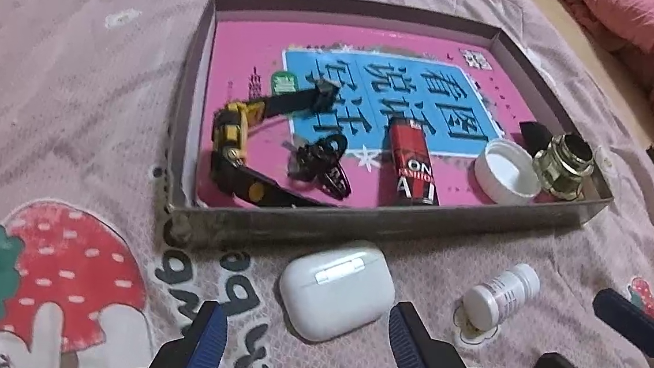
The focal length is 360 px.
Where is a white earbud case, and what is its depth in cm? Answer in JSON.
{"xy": [337, 289], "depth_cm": 17.5}
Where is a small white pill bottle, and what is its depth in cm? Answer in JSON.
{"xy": [500, 296], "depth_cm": 17.7}
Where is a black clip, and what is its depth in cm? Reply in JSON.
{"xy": [317, 162], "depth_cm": 19.5}
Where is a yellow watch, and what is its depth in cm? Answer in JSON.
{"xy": [236, 133], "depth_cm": 16.7}
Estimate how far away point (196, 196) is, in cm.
18.6
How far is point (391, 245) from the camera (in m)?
0.20
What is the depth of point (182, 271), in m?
0.17
